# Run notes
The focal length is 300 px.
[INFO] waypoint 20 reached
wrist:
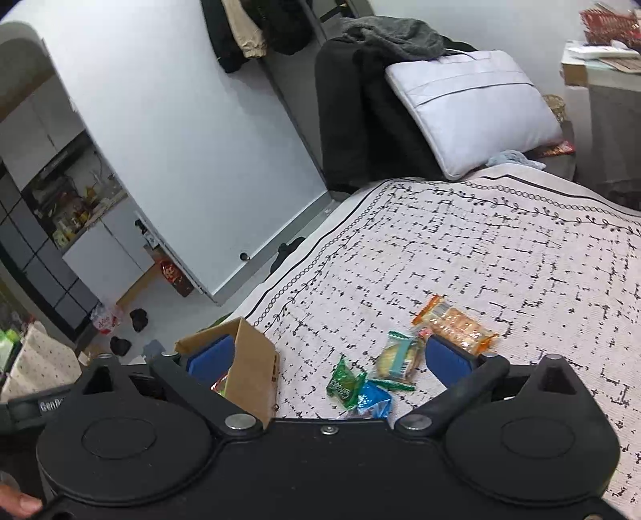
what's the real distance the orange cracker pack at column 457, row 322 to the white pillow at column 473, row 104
Just about 461 mm.
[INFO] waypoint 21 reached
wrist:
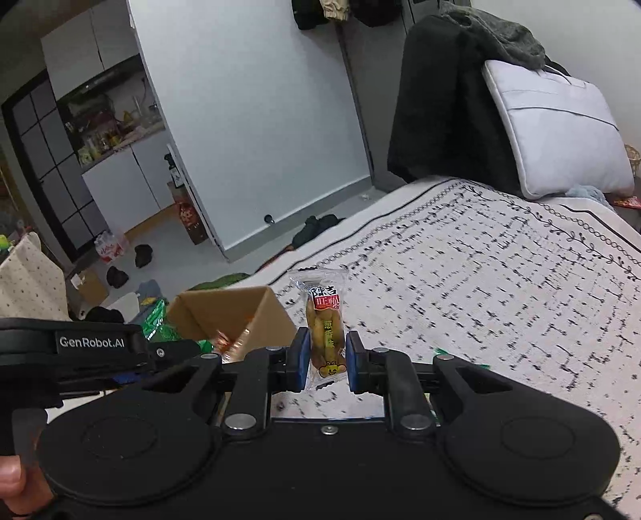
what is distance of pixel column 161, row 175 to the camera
The depth is 2089 mm.
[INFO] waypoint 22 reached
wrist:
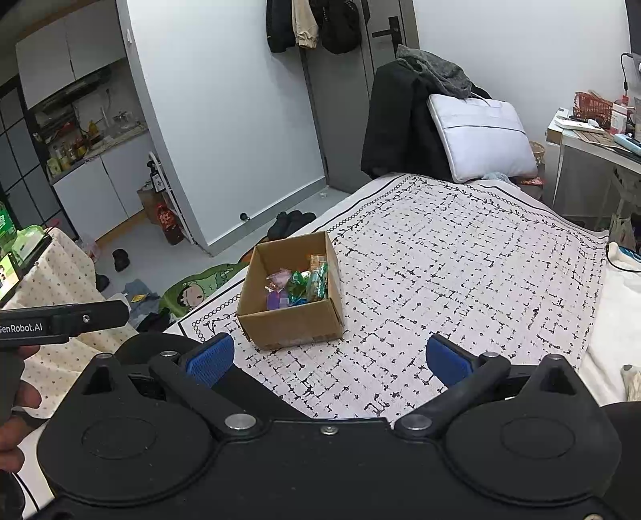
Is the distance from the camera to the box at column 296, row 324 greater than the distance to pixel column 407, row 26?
nope
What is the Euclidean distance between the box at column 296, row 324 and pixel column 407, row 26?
About 1292 mm, straight-line.
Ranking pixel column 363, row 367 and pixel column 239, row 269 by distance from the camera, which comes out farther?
My answer is pixel column 239, row 269.
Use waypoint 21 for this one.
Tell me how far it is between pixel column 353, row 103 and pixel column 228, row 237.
I get 950 mm.
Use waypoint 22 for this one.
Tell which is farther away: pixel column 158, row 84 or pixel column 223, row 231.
I'd go with pixel column 223, row 231.
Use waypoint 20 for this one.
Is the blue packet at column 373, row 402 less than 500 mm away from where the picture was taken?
yep
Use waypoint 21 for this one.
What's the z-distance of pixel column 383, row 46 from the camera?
Looks like 1036 mm.
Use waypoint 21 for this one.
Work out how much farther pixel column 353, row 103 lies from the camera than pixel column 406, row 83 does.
Looks like 890 mm.
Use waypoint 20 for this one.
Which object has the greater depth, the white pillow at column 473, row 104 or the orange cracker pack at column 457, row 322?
The white pillow is farther.
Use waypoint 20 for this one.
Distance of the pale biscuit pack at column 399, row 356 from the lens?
Estimated at 322 mm.
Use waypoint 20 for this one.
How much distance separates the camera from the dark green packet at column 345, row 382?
Estimated at 321 mm.
